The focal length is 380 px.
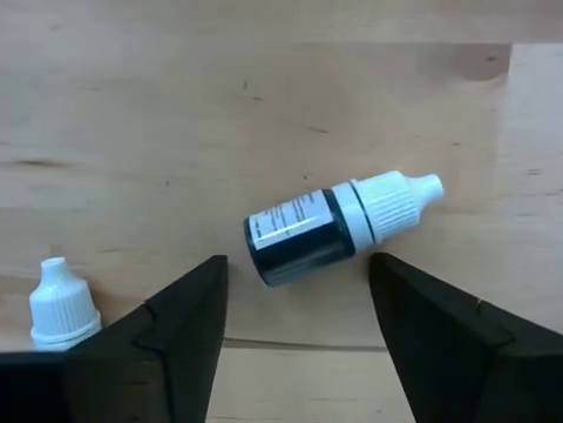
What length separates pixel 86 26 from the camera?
89 millimetres

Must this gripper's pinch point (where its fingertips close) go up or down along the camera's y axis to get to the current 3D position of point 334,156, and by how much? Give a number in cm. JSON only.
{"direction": "up", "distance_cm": 3.1}

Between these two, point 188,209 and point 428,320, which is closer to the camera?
point 428,320

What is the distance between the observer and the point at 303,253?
0.289 feet

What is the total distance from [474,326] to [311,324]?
2.01 inches

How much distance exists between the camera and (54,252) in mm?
105

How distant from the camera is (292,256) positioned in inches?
3.48

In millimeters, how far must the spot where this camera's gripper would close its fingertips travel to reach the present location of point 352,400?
42

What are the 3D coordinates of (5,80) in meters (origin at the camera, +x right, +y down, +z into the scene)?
(-0.069, -0.033, 0.093)

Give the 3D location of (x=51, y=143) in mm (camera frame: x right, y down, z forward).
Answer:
(-60, -17, 97)

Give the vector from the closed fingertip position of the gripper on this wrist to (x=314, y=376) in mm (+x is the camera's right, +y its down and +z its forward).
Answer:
(2, 31, 4)

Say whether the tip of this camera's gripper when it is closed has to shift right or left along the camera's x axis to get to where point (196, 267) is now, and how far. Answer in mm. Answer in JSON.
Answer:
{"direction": "left", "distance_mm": 29}

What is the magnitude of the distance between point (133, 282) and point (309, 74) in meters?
0.073

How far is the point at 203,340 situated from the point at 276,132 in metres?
0.051

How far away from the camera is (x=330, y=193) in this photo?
0.088 metres

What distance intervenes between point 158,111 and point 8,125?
0.131 ft

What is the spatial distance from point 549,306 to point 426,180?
2.06 inches

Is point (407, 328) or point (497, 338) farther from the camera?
point (407, 328)

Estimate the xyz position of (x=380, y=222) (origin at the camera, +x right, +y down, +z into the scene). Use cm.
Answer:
(2.2, 0.2, 8.6)

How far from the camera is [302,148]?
95 mm

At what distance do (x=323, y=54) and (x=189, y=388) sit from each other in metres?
0.077

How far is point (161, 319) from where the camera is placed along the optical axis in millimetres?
68

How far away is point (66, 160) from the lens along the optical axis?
0.321 feet

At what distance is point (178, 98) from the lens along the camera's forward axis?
0.093m
